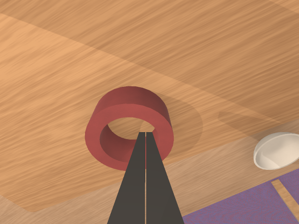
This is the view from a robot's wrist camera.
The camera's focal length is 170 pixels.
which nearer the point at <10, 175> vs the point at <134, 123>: point at <134, 123>
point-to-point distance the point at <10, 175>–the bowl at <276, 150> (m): 0.480
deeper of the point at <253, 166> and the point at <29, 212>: point at <29, 212>
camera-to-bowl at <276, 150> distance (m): 0.297
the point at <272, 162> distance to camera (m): 0.297
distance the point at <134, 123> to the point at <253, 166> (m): 0.246
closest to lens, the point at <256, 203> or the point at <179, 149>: point at <179, 149>
